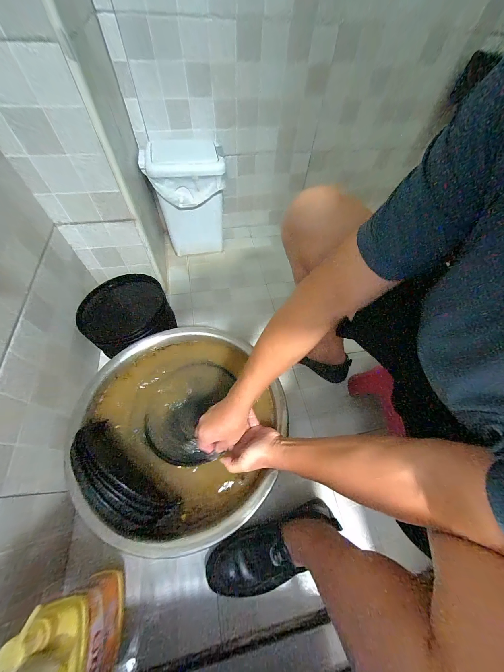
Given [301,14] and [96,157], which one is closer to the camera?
[96,157]

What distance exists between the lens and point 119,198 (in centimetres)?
57.7

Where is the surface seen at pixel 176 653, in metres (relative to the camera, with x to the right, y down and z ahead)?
(-0.137, 0.577, 0.417)

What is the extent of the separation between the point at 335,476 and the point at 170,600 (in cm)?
45.0

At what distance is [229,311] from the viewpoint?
86.5 cm

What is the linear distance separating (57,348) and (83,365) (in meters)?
0.077

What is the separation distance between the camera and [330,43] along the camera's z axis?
2.390 ft

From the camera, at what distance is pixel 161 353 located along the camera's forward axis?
1.993ft

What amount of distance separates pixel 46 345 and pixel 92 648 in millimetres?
542

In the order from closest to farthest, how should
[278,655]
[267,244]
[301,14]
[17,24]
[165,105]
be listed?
[17,24] < [278,655] < [301,14] < [165,105] < [267,244]

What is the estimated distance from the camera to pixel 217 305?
88.0 centimetres

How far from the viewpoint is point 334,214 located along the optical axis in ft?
1.430

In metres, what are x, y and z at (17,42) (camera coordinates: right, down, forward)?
(-0.378, -0.474, 0.370)

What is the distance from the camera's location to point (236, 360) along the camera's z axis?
60.7cm

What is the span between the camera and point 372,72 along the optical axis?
73.8 centimetres

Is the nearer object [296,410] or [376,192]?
[376,192]

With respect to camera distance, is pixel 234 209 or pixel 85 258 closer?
pixel 85 258

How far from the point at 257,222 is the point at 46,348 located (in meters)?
0.988

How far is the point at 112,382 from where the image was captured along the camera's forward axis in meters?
0.554

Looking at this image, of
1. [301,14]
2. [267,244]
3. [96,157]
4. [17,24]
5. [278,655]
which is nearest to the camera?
[17,24]

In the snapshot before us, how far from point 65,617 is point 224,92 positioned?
1.306m

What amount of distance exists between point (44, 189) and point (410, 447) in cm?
87.9

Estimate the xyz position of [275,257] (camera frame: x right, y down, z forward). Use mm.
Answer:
(108, -359, 1048)
